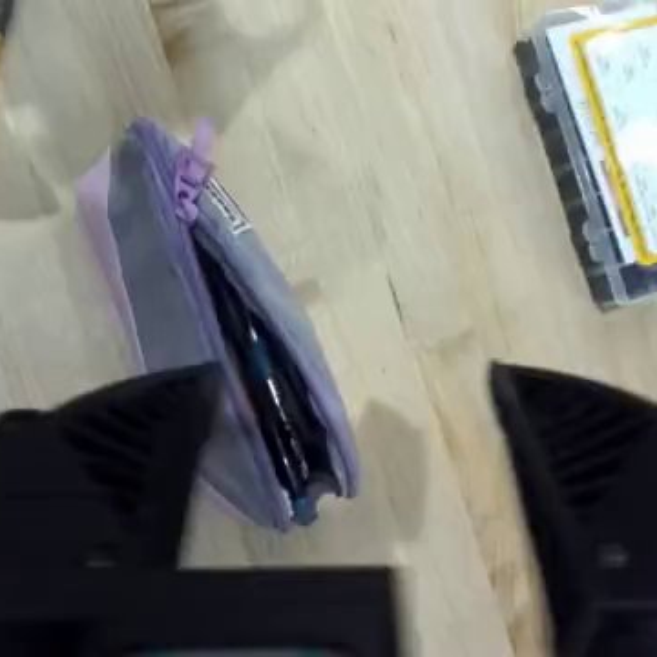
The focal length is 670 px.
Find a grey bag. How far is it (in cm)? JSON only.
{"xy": [208, 309], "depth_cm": 30.5}
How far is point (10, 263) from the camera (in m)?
0.365
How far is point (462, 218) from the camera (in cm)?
44.0
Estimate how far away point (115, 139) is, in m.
0.385
